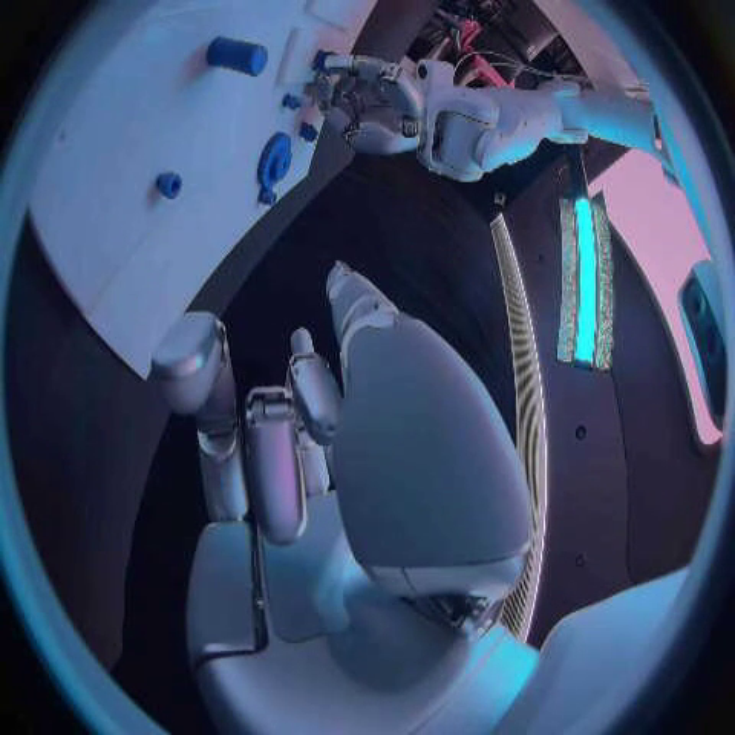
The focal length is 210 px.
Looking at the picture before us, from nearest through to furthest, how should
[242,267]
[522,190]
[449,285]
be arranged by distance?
[242,267]
[449,285]
[522,190]

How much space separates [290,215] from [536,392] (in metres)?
1.761

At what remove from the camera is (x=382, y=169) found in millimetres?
1379

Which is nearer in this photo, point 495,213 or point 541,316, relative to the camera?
point 541,316

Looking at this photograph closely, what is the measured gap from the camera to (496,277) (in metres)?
1.880

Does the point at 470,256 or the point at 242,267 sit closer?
the point at 242,267

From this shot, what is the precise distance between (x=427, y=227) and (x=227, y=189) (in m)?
1.568

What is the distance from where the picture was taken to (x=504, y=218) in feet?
7.330

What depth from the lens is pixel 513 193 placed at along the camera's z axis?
6.703 ft

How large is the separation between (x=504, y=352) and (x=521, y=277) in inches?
34.93

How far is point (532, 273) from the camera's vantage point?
63.42 inches

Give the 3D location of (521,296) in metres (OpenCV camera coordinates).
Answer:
(1.587, -0.576, 1.656)

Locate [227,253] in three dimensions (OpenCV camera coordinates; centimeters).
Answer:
(-17.7, -12.2, 22.6)

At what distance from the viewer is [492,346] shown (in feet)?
4.483

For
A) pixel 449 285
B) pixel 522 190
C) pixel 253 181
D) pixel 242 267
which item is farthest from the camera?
pixel 522 190

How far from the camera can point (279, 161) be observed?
0.195m

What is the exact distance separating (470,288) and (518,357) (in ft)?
2.142

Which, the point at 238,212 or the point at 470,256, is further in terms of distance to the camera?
the point at 470,256

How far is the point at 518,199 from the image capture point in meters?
2.026

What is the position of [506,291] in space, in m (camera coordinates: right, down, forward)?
(1.549, -0.661, 1.854)

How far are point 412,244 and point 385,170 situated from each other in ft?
2.266

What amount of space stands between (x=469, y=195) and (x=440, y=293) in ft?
7.442

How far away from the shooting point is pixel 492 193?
2.209 meters
